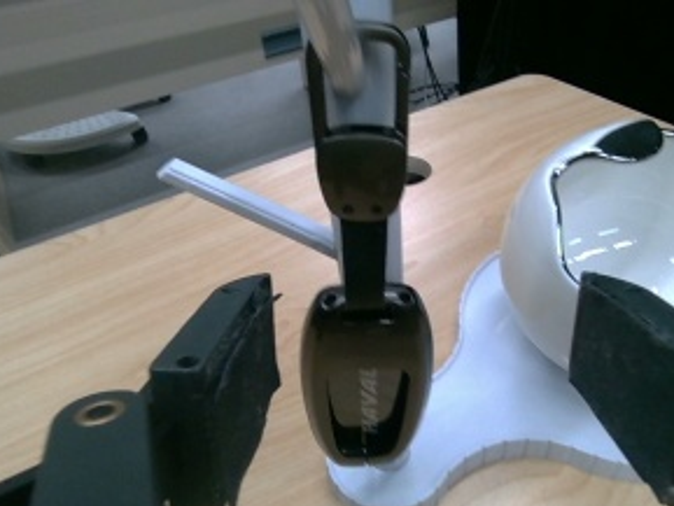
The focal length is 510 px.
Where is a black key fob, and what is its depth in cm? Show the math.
Position in the image: (364, 343)
Edge pixels: (302, 374), (430, 374)
Apparent size = 430 - 302 = 128 px
Actual size ≈ 3.9 cm
Distance = focal length * actual size / apparent size = 510 * 3.9 / 128 = 15.5 cm
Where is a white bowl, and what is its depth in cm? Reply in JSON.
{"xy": [640, 208], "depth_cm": 27.3}
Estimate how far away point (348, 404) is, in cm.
16.3
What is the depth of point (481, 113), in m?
0.51
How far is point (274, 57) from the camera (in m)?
1.44
